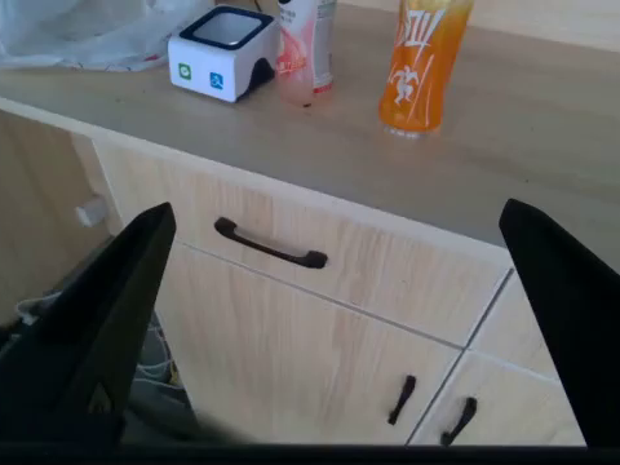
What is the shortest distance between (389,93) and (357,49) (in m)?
0.214

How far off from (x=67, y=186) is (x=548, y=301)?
59.89 inches

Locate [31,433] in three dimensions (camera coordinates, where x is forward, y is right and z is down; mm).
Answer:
(61, -40, 29)

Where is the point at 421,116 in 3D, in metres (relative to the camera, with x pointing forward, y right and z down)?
(0.424, 0.112, -0.115)

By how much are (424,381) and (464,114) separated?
1.118ft

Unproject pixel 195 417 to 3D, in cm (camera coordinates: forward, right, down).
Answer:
(118.0, -31.8, 51.8)

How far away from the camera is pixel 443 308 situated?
44.0cm

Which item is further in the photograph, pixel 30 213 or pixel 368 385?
pixel 30 213

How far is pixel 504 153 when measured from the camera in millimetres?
454

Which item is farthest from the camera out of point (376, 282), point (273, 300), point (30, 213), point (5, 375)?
point (30, 213)

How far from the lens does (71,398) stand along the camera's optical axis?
68mm

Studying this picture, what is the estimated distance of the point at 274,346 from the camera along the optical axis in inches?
26.04

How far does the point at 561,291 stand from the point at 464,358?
42.7 cm

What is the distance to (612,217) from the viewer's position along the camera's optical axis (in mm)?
397

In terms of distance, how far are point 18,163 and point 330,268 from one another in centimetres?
114.0

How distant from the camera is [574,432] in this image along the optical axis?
1.680ft

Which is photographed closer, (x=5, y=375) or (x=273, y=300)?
(x=5, y=375)

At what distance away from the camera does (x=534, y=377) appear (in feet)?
1.531

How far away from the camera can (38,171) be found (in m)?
1.256

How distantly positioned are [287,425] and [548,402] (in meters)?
0.562

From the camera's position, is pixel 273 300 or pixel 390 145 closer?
pixel 390 145

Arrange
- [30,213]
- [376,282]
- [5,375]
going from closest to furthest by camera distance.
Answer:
[5,375]
[376,282]
[30,213]

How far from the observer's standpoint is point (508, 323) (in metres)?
0.421
